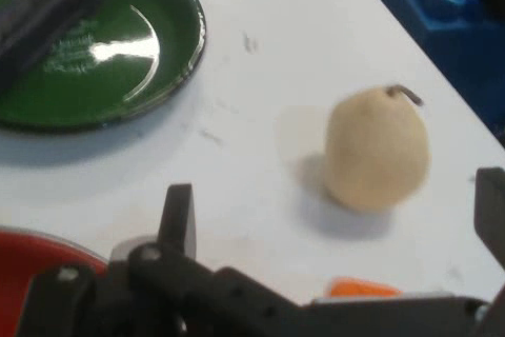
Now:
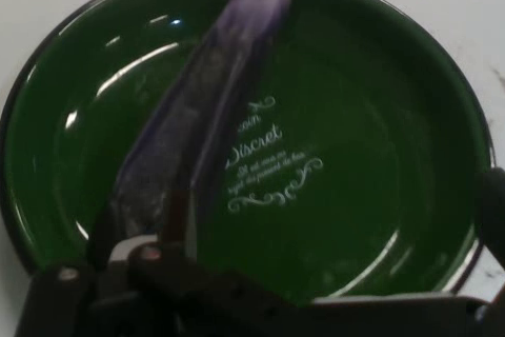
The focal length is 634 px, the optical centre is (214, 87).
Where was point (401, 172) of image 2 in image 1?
[155, 69]
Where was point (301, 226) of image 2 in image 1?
[84, 86]
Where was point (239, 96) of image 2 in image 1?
[65, 7]
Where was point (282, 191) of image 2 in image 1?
[81, 67]
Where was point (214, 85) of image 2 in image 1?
out of view
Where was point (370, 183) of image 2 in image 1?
[135, 73]
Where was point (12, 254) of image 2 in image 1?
out of view
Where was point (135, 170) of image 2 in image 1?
out of view
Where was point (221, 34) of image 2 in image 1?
out of view
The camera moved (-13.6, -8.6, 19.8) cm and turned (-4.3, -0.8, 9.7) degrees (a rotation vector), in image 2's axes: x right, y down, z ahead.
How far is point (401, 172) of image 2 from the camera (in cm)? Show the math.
Match in image 1: (155, 69)
Lens distortion: small
With the camera's turn undone = (155, 69) rotated by (4.3, 0.8, -9.7) degrees = (157, 31)
Shift in x = 157 - 401 = -244 px
Pixels from centre = 157 - 214 = -57 px
Depth = (focal length * move right - pixels from centre * move ahead) / shift = (634 * (-13.6) - (-57) * 19.8) / (-244) = (-8622.4 - (-1128.6)) / (-244) = -7493.8 / (-244) = 30.7 cm
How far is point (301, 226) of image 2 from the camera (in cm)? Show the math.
Match in image 1: (84, 86)
Lens distortion: small
With the camera's turn undone = (84, 86) rotated by (4.3, 0.8, -9.7) degrees = (91, 60)
Shift in x = 91 - 301 = -210 px
Pixels from centre = 91 - 214 = -123 px
Depth = (focal length * move right - pixels from centre * move ahead) / shift = (634 * (-13.6) - (-123) * 19.8) / (-210) = (-8622.4 - (-2435.4)) / (-210) = -6187 / (-210) = 29.5 cm
